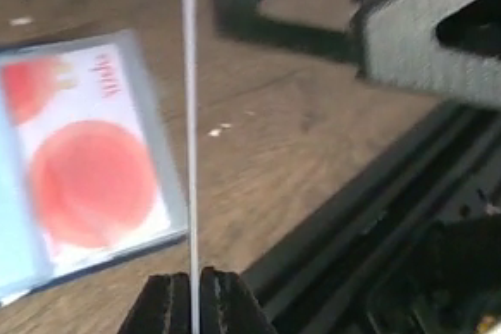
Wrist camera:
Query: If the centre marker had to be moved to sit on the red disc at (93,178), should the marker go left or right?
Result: Left
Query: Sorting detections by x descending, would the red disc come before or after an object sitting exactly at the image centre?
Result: After
